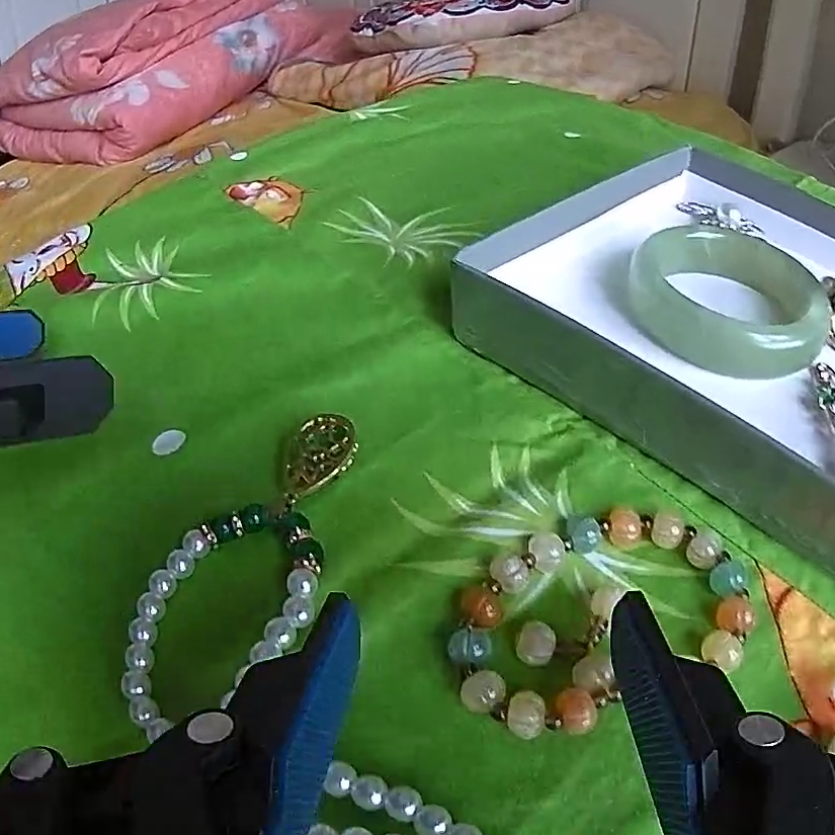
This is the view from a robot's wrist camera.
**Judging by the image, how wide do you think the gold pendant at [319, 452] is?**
About 2.5cm across.

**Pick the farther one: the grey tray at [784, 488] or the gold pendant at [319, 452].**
The gold pendant, I'd say.

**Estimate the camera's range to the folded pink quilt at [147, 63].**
74.4cm from the camera.

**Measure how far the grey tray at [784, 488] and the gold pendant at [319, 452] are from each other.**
Around 12.5cm.

